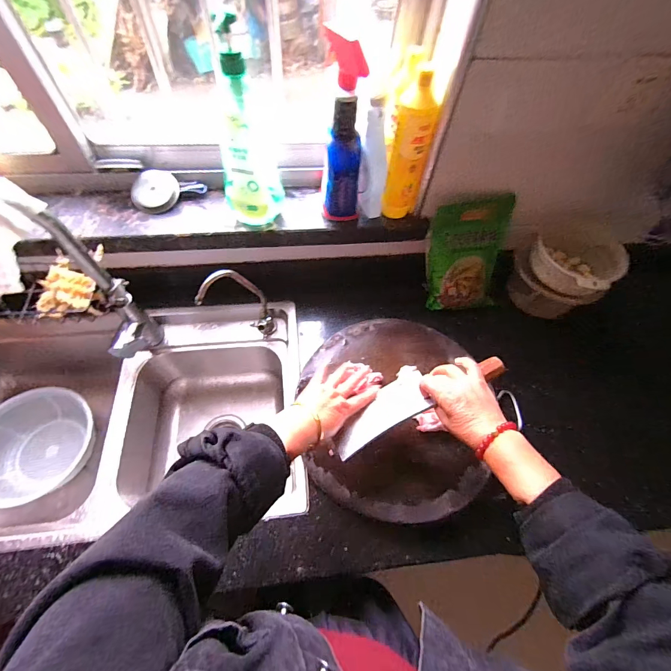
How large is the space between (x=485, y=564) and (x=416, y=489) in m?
0.444

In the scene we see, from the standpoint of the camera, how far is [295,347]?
0.734 meters

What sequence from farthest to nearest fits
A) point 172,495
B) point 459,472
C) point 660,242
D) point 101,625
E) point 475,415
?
point 660,242 → point 459,472 → point 475,415 → point 172,495 → point 101,625

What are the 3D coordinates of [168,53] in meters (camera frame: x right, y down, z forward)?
(-0.321, -0.541, 0.649)

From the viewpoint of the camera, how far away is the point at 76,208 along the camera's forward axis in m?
0.660

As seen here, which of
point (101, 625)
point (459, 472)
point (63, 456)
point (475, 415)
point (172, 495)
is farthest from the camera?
point (63, 456)

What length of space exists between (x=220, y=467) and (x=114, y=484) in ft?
1.421

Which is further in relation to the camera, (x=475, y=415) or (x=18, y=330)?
(x=18, y=330)

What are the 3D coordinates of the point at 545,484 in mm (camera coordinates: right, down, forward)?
(222, 158, 358)

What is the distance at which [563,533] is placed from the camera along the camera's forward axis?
321 mm

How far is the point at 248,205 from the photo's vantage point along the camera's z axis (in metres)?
0.623

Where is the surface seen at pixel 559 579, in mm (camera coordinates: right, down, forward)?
(203, 221, 307)

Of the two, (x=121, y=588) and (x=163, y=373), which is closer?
(x=121, y=588)

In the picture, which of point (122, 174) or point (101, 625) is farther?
point (122, 174)

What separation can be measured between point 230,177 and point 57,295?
1.158ft

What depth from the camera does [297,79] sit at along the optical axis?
697 millimetres

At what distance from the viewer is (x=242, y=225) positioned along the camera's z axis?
67.2 centimetres

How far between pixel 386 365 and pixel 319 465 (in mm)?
222

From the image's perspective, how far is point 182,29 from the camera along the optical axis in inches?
24.90

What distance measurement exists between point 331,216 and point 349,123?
16.3 cm

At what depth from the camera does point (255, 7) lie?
61.1cm

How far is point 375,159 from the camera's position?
0.608 metres

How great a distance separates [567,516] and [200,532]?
13.44 inches
